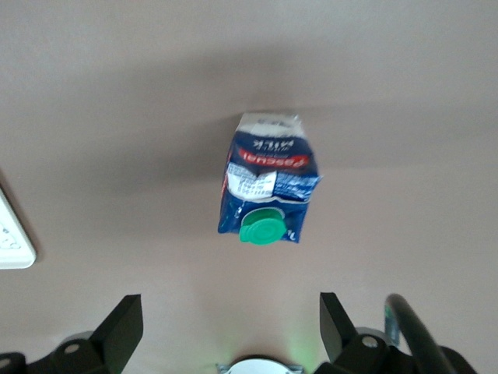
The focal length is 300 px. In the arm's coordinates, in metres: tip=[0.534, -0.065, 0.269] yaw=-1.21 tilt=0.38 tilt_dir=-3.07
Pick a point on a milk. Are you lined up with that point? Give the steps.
Milk: pixel (265, 185)
Spot straight below the gripper: (244, 230)
Error right in the image ≈ 0.014 m
Error up in the image ≈ 0.034 m
Image right, in the arm's axes = (cos(yaw), sin(yaw)) = (cos(-1.21), sin(-1.21)) = (0.353, -0.936)
Image up, in the arm's axes = (-sin(yaw), cos(yaw)) = (0.936, 0.353)
Move = error right × image right + error up × image up = 0.014 × (0.353, -0.936) + 0.034 × (0.936, 0.353) = (0.037, -0.001) m
Goal = tip + move = (0.534, -0.065) + (0.037, -0.001) = (0.571, -0.066) m
Length of the move = √(0.037² + (-0.001)²) = 0.037 m
Lined up (within 0.02 m)? 0.037 ≥ 0.02, so no
